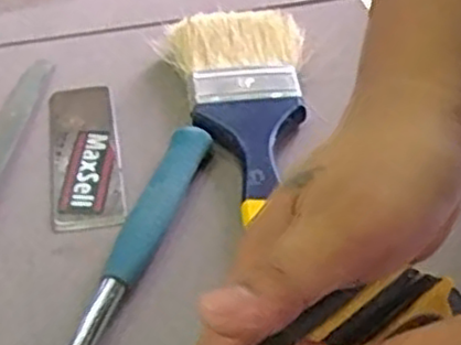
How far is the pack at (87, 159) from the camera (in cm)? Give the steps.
Endpoints: (75, 88), (90, 229)
Physical size ~ 9.3 cm
Apparent size = sqrt((90 - 75)**2 + (229 - 88)**2) = 142 px
Focal length ~ 770 px
Depth = focal length * physical size / apparent size = 770 * 9.3 / 142 = 50.4 cm
